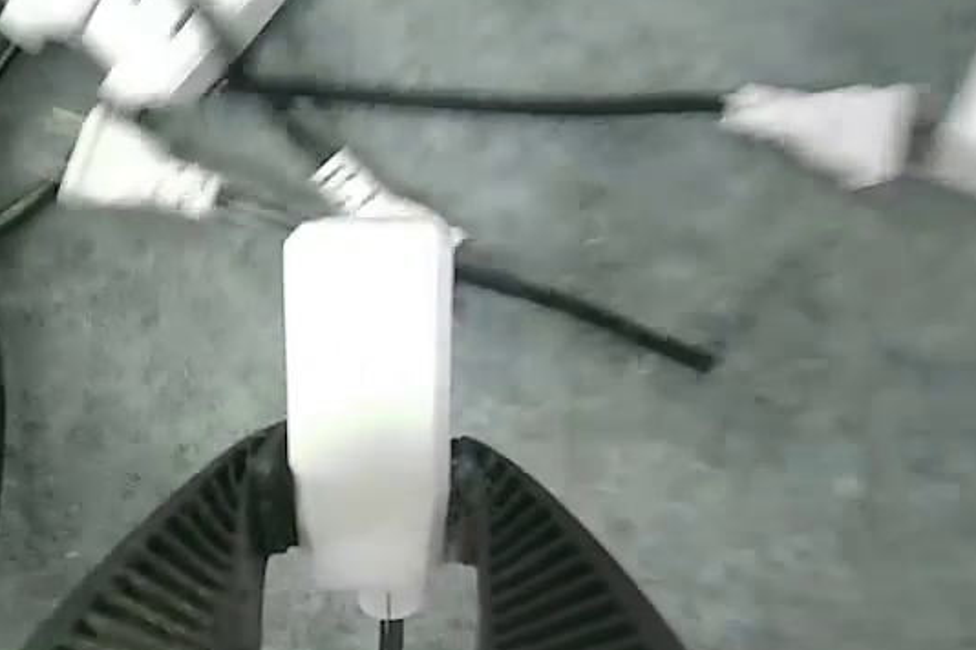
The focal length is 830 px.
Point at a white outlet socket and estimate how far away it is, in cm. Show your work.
Position in the image: (370, 391)
Edges: (287, 419), (448, 419)
Apparent size = 448 - 287 = 161 px
Real size: about 2.3 cm
Distance = focal length * real size / apparent size = 830 * 2.3 / 161 = 11.9 cm
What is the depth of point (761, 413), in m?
0.212
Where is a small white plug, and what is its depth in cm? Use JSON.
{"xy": [353, 181], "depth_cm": 21.7}
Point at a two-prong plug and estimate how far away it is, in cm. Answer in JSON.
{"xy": [121, 168], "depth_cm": 21.5}
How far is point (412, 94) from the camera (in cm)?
21.7
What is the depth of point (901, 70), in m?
0.207
